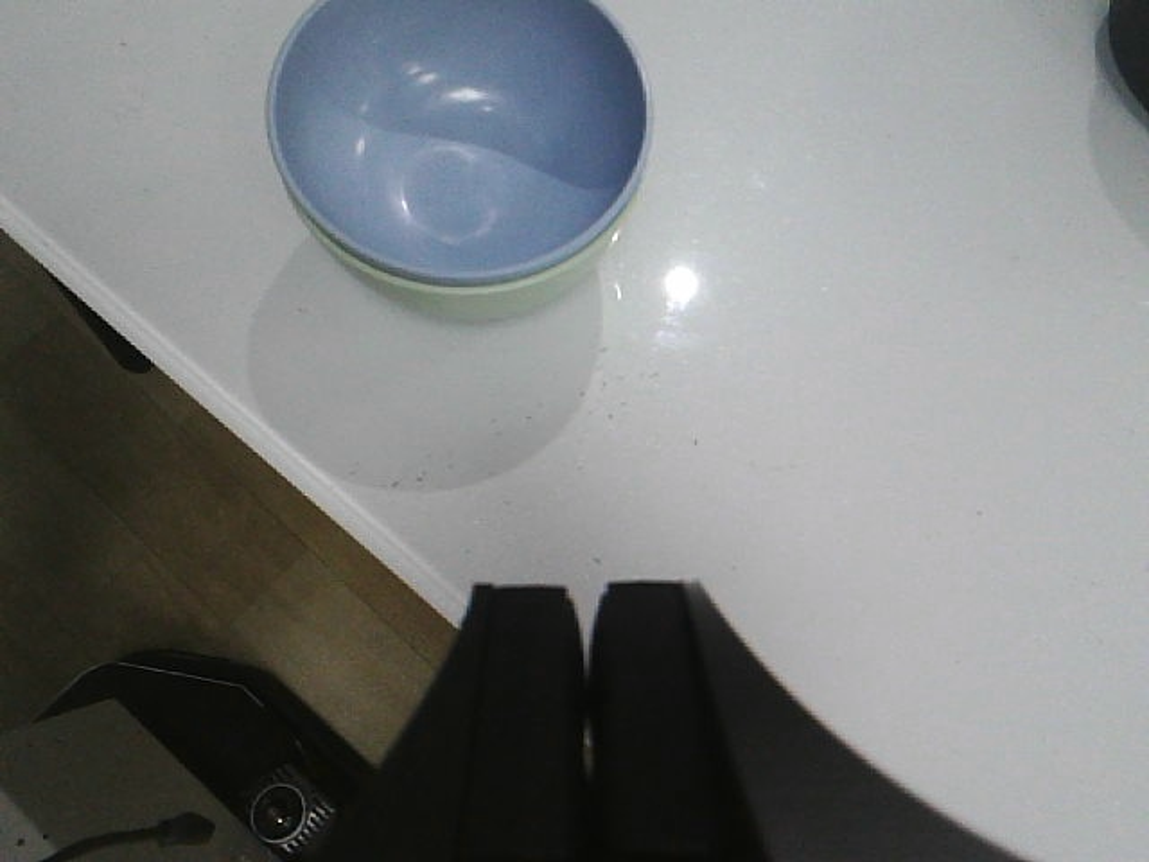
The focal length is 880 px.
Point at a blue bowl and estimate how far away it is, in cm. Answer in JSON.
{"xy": [460, 139], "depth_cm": 37.4}
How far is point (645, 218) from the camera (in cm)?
38.8
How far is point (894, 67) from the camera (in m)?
0.433
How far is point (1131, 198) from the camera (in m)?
0.407
